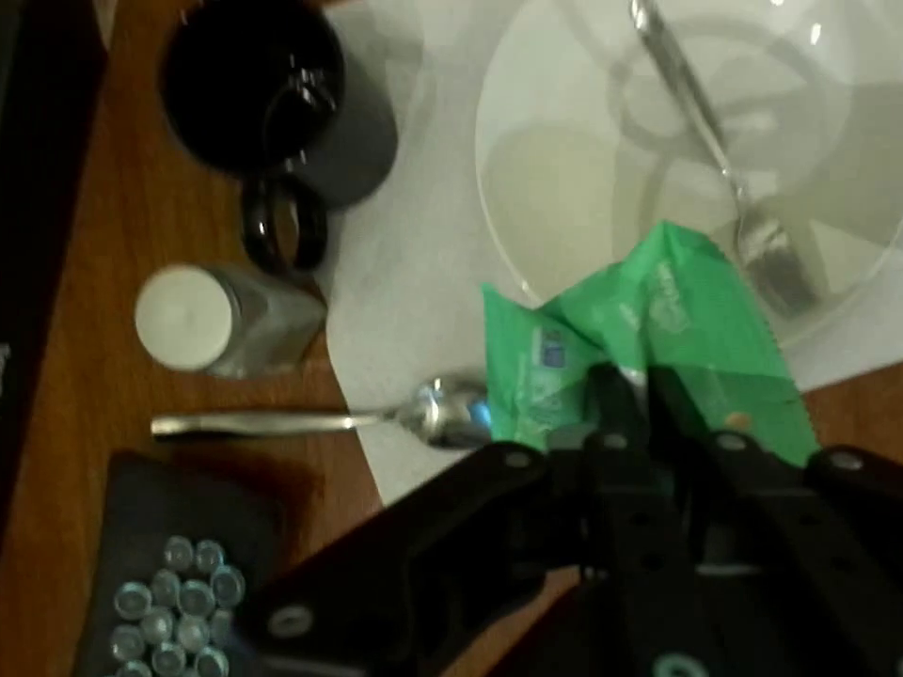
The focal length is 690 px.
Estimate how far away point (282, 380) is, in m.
0.395
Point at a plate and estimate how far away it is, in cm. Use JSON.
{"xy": [596, 167], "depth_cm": 37.2}
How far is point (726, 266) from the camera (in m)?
0.169
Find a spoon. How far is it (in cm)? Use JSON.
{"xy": [442, 415], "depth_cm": 36.6}
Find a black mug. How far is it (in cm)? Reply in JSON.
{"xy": [278, 111], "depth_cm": 37.9}
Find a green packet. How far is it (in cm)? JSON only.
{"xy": [663, 311], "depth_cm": 16.5}
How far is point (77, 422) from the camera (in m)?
0.405
